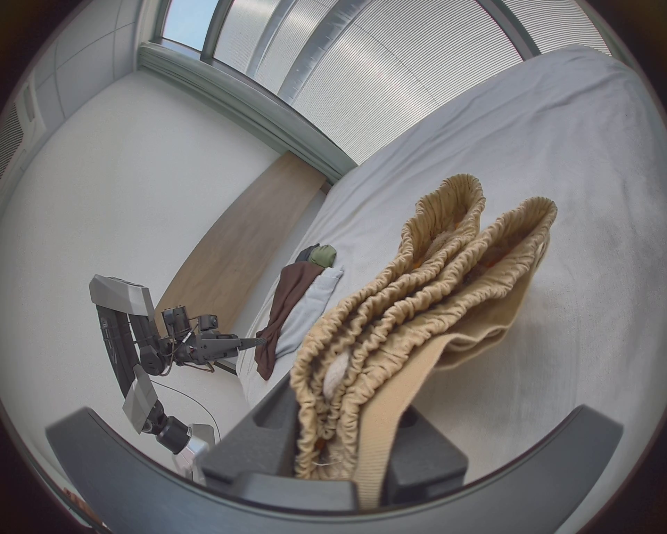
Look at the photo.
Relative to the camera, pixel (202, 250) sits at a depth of 83.2 centimeters.
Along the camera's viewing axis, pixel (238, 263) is 92.2 centimeters out.
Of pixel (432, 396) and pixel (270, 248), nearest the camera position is pixel (432, 396).
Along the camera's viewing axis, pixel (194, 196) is 88.2 centimeters out.
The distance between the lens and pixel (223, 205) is 98.0 centimeters.
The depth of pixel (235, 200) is 97.9 centimeters.
